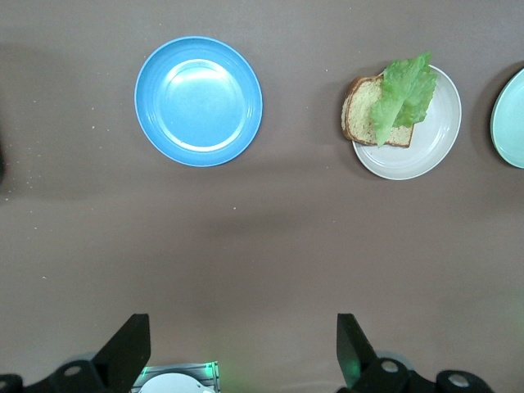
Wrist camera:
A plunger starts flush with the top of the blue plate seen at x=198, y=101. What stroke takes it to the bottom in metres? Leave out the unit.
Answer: 0.016
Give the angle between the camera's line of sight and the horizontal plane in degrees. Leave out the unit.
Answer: 72
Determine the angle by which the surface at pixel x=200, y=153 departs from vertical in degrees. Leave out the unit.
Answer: 67
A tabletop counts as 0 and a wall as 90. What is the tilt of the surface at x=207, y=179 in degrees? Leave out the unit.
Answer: 0
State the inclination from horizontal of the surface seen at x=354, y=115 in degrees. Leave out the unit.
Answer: 9
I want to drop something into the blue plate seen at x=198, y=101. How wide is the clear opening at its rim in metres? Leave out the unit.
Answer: 0.189
